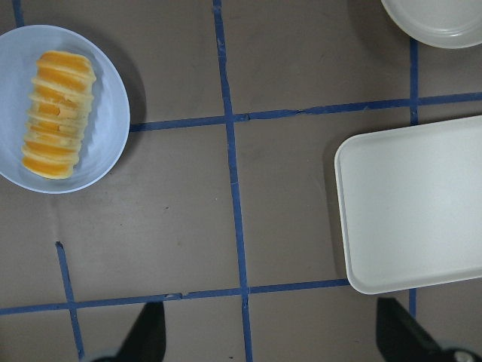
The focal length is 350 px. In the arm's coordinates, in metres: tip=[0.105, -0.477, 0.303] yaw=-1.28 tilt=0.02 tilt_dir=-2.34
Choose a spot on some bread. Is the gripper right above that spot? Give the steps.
Bread: pixel (61, 97)
Spot straight below the gripper: (251, 197)
Error right in the picture ≈ -0.214 m
Error up in the picture ≈ 0.129 m
Picture right, in the arm's axes = (cos(yaw), sin(yaw)) = (cos(-1.28), sin(-1.28)) = (0.287, -0.958)
Picture up, in the arm's axes = (-sin(yaw), cos(yaw)) = (0.958, 0.287)
Move = error right × picture right + error up × picture up = -0.214 × (0.287, -0.958) + 0.129 × (0.958, 0.287) = (0.062, 0.242) m
New position = tip + move = (0.105, -0.477) + (0.062, 0.242) = (0.167, -0.235) m
Length of the move = √(0.062² + 0.242²) = 0.250 m
Lined up (within 0.02 m)? 0.250 ≥ 0.02, so no
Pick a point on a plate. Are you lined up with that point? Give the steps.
Plate: pixel (22, 45)
Spot straight below the gripper: (251, 197)
Error right in the picture ≈ -0.271 m
Error up in the picture ≈ 0.195 m
Picture right, in the arm's axes = (cos(yaw), sin(yaw)) = (cos(-1.28), sin(-1.28)) = (0.287, -0.958)
Picture up, in the arm's axes = (-sin(yaw), cos(yaw)) = (0.958, 0.287)
Move = error right × picture right + error up × picture up = -0.271 × (0.287, -0.958) + 0.195 × (0.958, 0.287) = (0.109, 0.316) m
New position = tip + move = (0.105, -0.477) + (0.109, 0.316) = (0.214, -0.161) m
Length of the move = √(0.109² + 0.316²) = 0.334 m
Lined up (within 0.02 m)? 0.334 ≥ 0.02, so no
